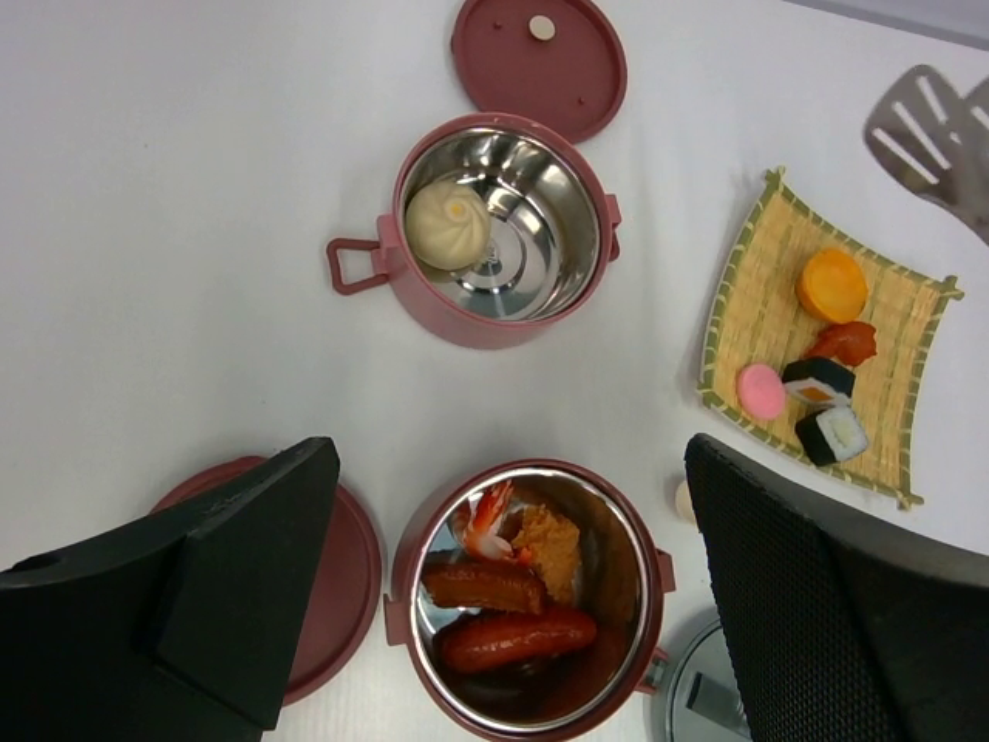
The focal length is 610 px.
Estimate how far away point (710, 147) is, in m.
0.52
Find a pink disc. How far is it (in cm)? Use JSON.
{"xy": [761, 390], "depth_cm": 47.1}
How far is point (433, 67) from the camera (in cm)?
45.3
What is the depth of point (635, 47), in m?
0.51
